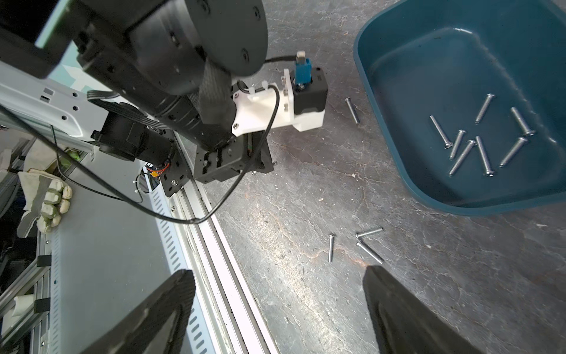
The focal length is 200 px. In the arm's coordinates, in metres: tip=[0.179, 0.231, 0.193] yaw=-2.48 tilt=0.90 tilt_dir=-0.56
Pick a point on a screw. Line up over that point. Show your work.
Screw: pixel (504, 164)
Where the gripper would land: (337, 264)
Error right in the image: about 0.185 m
Error up in the image: about 0.097 m
Image right, in the arm's axes = (cos(yaw), sin(yaw)) = (cos(-2.48), sin(-2.48)) = (-0.789, -0.614)
Image up, in the arm's axes = (-sin(yaw), cos(yaw)) = (0.614, -0.789)
Move = error right * image right + error up * image up = 0.185 * (-0.789, -0.614) + 0.097 * (0.614, -0.789) = (-0.086, -0.190) m
New position = tip + move = (0.179, 0.231) + (-0.086, -0.190) = (0.093, 0.041) m
Length of the move = sqrt((-0.086)^2 + (-0.190)^2) = 0.209 m
Lined up before the move (within 0.02 m)? 0.209 >= 0.02, so no
